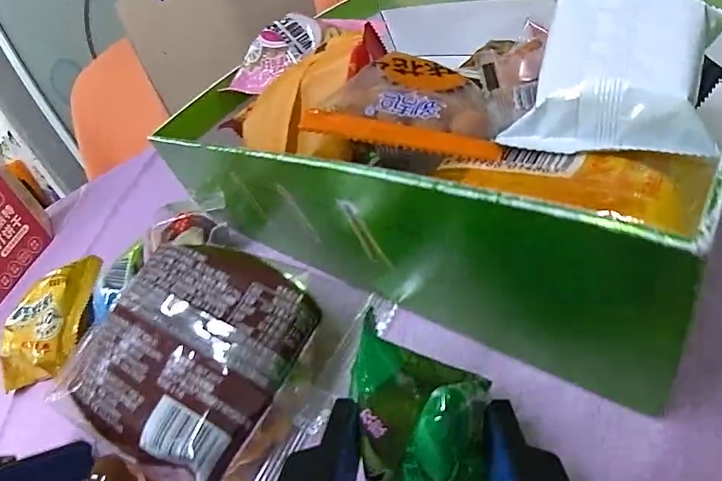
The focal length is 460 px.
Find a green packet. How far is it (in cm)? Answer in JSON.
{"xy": [422, 408], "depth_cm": 10.7}
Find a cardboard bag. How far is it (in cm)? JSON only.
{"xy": [189, 38], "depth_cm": 64.0}
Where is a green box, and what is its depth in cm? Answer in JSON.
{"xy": [587, 297], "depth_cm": 9.1}
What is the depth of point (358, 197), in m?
0.12
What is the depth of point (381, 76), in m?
0.16
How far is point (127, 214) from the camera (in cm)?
33.5
